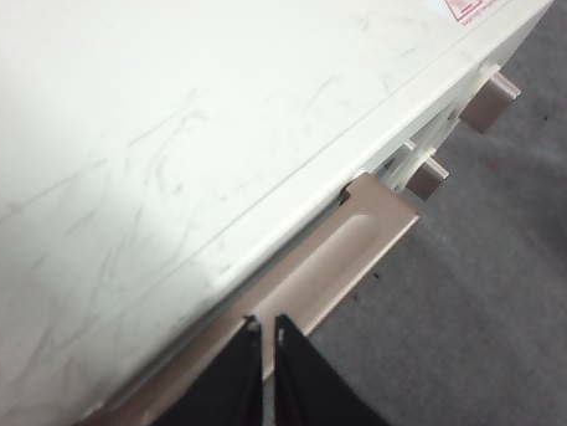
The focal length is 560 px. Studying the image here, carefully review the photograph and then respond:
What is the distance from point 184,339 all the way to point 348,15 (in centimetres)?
14.5

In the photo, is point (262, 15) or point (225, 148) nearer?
point (225, 148)

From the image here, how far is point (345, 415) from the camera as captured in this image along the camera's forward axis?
0.081 m

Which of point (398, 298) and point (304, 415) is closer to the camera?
point (304, 415)

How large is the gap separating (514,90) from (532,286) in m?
0.200

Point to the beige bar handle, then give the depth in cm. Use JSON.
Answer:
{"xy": [328, 272], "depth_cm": 18.6}

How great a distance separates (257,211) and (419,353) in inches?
9.80

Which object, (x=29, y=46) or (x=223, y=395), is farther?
(x=29, y=46)

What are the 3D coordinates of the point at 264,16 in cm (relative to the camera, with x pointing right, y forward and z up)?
(-0.7, 21.9, 7.7)

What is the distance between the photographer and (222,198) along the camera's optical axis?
6.97 inches

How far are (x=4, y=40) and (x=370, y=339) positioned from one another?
0.286m

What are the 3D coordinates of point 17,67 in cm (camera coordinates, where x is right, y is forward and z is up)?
(-8.8, 18.5, 4.8)

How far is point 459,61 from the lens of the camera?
229 mm

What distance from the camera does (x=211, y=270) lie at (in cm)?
16.5

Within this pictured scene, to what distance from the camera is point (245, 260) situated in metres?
0.169

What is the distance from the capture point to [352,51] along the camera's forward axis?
0.719 feet

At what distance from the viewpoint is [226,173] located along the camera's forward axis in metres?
0.182

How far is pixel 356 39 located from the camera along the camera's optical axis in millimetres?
223
